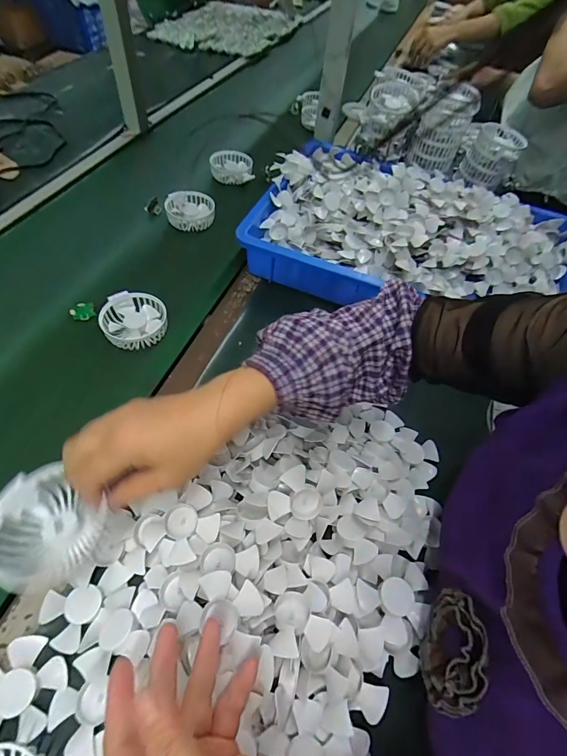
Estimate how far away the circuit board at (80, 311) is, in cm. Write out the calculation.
Endpoints: (68, 312), (96, 312)
Actual size ≈ 4.1 cm
Size in the image = 96 - 68 = 28 px
Focal length ≈ 370 px
Distance from the camera = focal length · actual size / size in the image = 370 · 4.1 / 28 = 54.2 cm
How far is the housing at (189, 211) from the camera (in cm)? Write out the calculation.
Endpoints: (164, 209), (215, 209)
Actual size ≈ 9.7 cm
Size in the image = 215 - 164 = 51 px
Distance from the camera = focal length · actual size / size in the image = 370 · 9.7 / 51 = 70.4 cm
